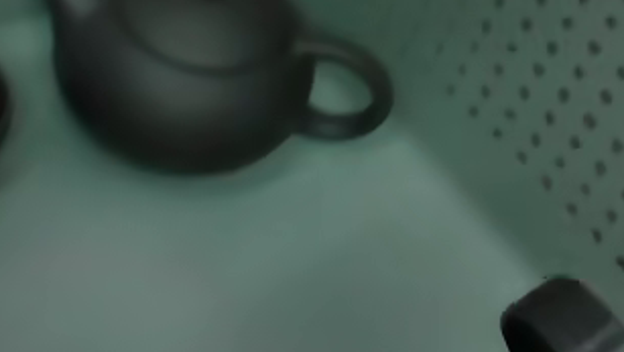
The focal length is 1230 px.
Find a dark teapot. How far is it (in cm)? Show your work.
Location: (188, 57)
Opposite edges: (60, 77), (325, 35)
Size in pixels = sqrt((325 - 60)**2 + (77 - 35)**2) = 268 px
Physical size ~ 8.5 cm
Distance = focal length * physical size / size in pixels = 1230 * 8.5 / 268 = 39.0 cm
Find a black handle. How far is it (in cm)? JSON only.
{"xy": [324, 125], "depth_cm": 39.4}
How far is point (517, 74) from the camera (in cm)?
36.1
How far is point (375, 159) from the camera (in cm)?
40.2
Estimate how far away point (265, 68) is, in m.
0.36
